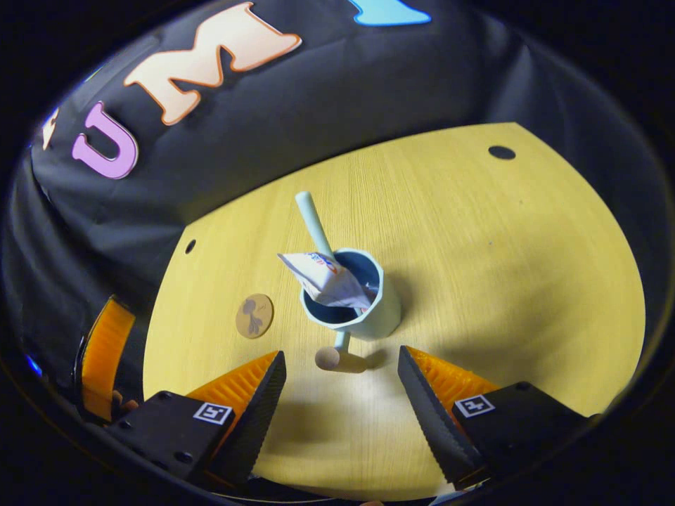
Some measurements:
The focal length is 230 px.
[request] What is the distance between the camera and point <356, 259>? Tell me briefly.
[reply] Maybe 0.213 metres.
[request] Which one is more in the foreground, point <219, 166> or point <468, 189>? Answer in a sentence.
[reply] I'd say point <468, 189>.
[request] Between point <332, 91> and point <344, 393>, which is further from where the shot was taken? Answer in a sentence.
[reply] It would be point <332, 91>.
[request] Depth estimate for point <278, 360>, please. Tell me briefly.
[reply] Around 0.129 metres.
